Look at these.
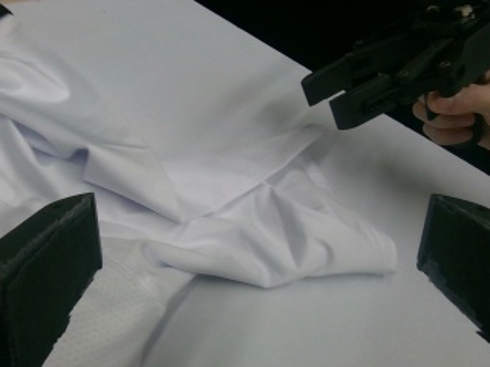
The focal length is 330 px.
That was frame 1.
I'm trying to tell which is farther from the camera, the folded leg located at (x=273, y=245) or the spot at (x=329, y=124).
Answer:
spot at (x=329, y=124)
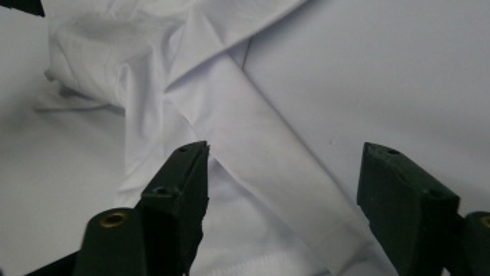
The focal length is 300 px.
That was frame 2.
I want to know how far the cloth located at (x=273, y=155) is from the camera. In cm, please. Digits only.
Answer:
17.4
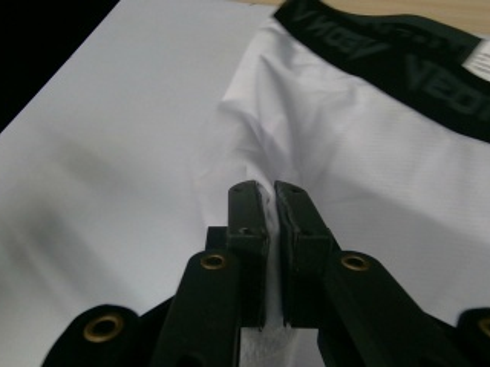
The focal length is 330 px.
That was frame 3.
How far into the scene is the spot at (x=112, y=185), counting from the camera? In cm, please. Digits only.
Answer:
27.1
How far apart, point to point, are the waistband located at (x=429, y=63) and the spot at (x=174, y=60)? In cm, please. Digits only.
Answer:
21.8
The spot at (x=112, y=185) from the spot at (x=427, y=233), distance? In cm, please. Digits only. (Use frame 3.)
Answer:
22.7
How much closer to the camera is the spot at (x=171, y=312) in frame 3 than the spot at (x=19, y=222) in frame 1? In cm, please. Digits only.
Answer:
10.4
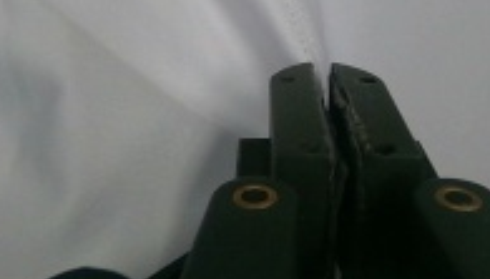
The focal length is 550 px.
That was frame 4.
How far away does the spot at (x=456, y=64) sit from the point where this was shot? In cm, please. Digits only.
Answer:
13.2
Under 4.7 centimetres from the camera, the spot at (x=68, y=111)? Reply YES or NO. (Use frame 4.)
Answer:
NO
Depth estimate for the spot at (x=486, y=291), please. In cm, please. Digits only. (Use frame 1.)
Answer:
7.5
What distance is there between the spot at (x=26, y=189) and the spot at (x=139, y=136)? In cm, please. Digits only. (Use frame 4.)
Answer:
2.1
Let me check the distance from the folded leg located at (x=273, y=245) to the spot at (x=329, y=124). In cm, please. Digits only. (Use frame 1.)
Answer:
18.2
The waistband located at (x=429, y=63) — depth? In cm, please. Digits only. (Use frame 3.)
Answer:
21.4
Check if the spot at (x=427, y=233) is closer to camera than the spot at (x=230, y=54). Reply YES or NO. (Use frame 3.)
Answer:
YES
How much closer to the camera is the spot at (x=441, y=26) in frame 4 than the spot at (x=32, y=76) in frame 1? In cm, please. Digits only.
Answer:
10.4
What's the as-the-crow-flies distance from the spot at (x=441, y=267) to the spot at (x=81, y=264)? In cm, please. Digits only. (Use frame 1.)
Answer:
8.7
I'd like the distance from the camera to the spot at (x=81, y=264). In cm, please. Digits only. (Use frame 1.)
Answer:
7.4
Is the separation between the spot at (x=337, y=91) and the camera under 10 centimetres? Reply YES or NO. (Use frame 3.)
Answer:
NO
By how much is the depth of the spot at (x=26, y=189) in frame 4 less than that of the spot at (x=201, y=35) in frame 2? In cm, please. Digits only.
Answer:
11.3
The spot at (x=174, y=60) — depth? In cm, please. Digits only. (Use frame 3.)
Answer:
32.1
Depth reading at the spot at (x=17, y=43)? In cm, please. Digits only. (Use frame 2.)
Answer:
38.4
